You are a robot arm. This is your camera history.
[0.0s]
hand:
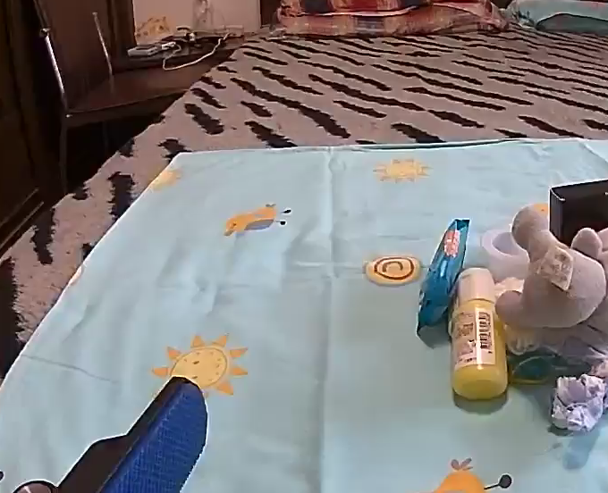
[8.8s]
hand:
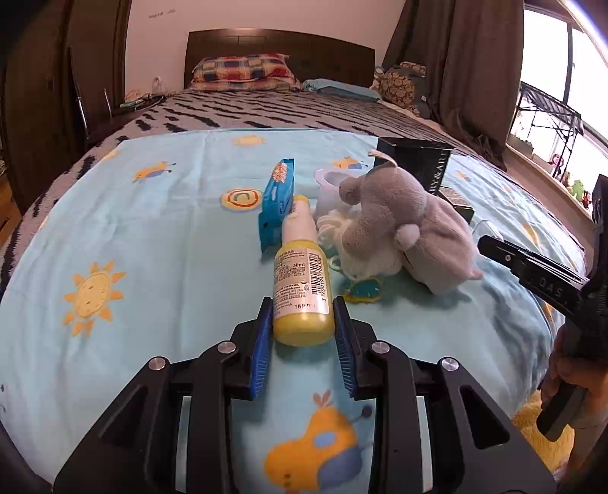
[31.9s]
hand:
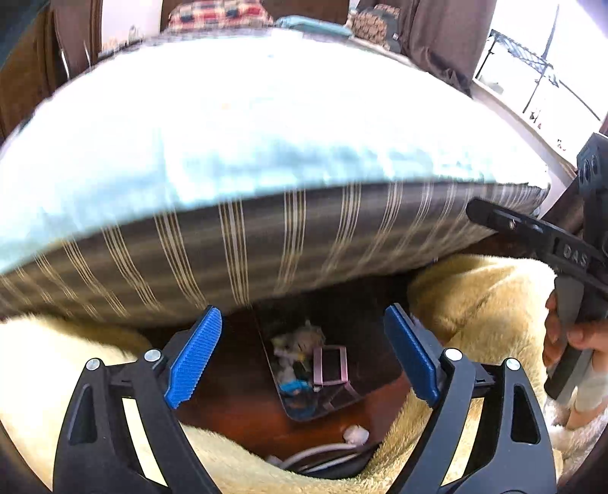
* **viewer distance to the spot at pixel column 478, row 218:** 129 mm
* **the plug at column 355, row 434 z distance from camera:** 382 mm
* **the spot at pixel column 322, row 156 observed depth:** 138 mm
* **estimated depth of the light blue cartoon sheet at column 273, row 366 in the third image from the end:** 341 mm
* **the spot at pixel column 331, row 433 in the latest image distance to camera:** 390 mm
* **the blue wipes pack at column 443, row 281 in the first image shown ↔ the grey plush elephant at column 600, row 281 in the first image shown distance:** 101 mm
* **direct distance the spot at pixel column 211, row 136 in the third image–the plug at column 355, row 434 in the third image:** 574 mm
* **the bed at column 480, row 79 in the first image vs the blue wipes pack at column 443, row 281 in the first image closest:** the blue wipes pack
